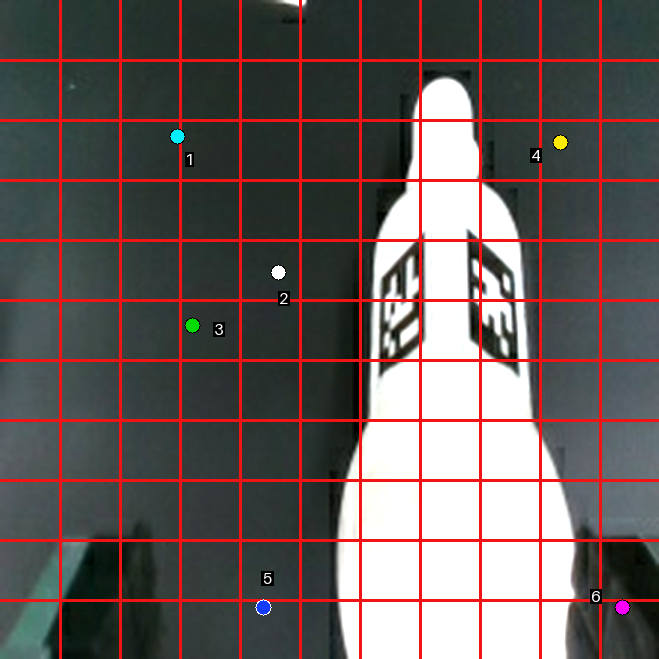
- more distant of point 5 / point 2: point 2
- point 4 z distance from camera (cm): 17.5
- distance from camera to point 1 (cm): 20.3
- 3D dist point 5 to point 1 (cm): 11.8
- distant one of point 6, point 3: point 3
